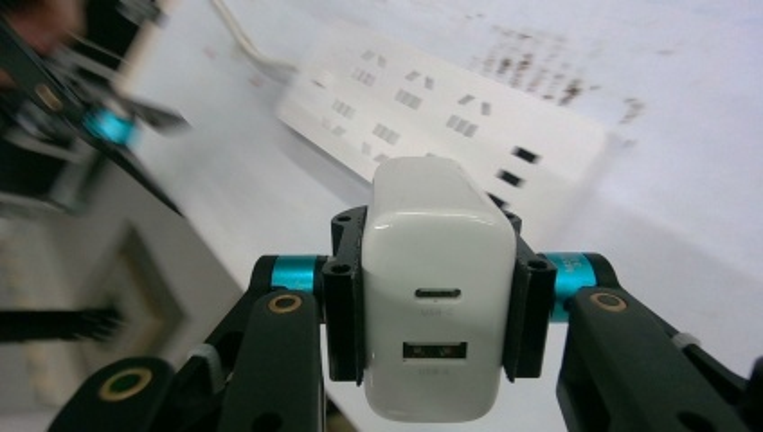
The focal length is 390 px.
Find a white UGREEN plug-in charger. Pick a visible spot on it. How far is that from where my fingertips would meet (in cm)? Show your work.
Where the fingertips would meet: pixel (411, 238), depth: about 11.2 cm
White UGREEN plug-in charger: pixel (438, 233), depth: about 7.6 cm
Forward = object depth - fingertip depth = 7.6 - 11.2 = -3.6 cm
Right of the fingertips: about 0.2 cm
Down from the fingertips: about -0.3 cm
Straight-line distance = sqrt(forward^2 + right^2 + down^2) = sqrt((-3.6)^2 + 0.2^2 + (-0.3)^2) = 3.6 cm
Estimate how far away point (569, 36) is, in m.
0.230
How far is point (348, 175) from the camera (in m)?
0.284
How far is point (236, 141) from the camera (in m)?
0.354
